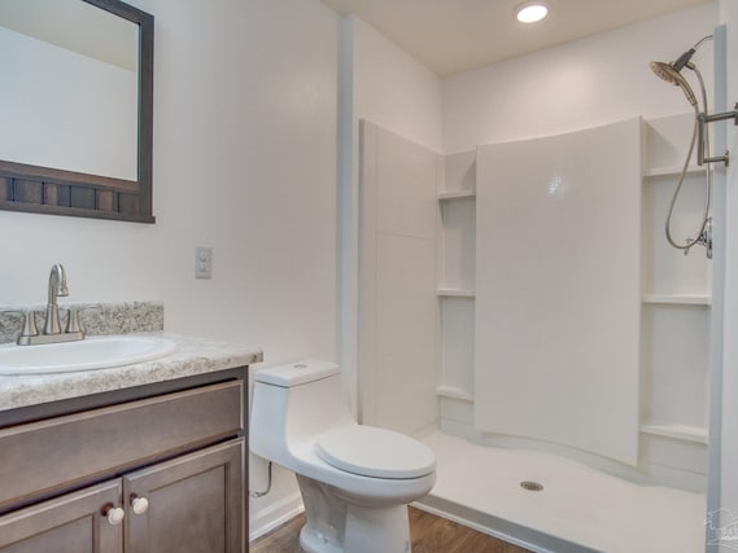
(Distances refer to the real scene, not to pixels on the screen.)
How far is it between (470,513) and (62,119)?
2.11 metres

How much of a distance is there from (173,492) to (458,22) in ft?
7.67

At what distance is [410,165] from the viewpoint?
259 centimetres

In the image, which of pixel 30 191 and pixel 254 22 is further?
pixel 254 22

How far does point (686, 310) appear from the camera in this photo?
7.07 ft

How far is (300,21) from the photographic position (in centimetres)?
198

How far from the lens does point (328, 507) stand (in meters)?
1.69

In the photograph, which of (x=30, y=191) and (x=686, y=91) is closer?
(x=30, y=191)

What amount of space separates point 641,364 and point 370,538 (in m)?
1.60

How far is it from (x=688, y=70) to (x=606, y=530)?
6.96 feet

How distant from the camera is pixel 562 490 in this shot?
2146mm

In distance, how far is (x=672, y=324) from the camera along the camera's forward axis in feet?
7.22

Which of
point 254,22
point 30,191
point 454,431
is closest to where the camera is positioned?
point 30,191

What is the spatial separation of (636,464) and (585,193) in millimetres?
1370

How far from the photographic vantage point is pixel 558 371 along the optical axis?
243cm

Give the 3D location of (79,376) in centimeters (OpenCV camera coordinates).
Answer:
(-55, 19, 83)

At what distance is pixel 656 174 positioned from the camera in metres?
2.16

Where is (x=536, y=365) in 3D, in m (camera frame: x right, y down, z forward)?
(0.93, 0.50, 2.49)

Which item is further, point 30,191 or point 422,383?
point 422,383

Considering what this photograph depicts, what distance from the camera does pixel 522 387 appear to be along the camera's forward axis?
253 cm

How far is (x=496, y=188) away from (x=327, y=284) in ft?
3.85

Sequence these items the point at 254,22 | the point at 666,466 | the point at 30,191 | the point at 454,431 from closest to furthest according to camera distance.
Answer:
the point at 30,191 < the point at 254,22 < the point at 666,466 < the point at 454,431

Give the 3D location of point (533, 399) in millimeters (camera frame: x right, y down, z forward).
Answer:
(920, 689, 2500)
